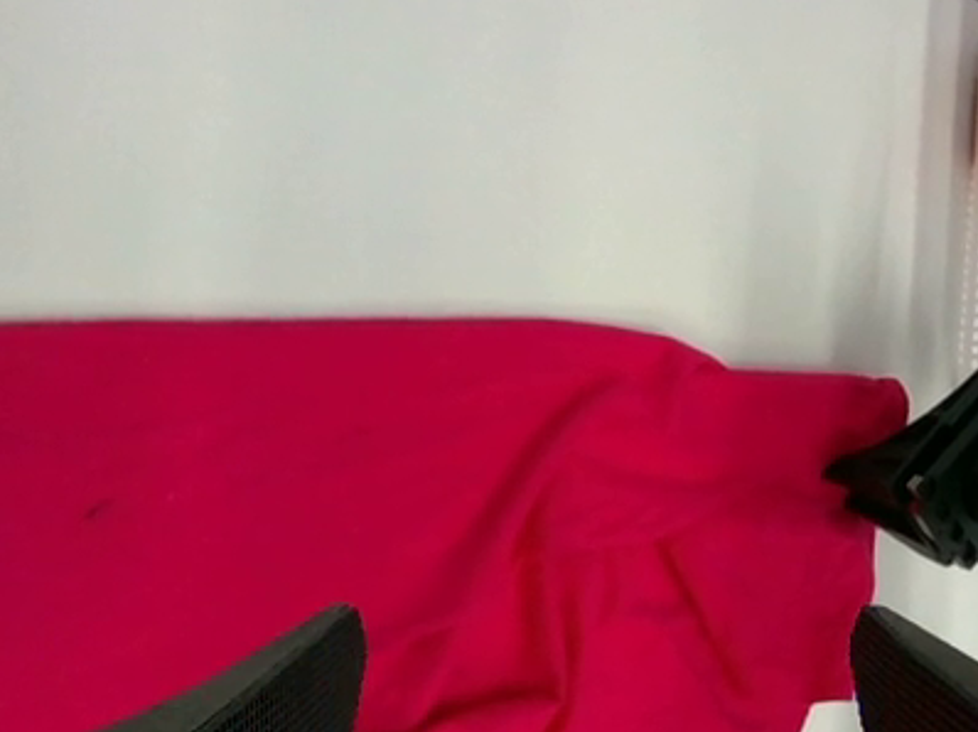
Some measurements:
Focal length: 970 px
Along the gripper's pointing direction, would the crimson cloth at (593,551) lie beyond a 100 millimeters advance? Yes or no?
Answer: Yes
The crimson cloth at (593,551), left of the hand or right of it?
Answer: Left
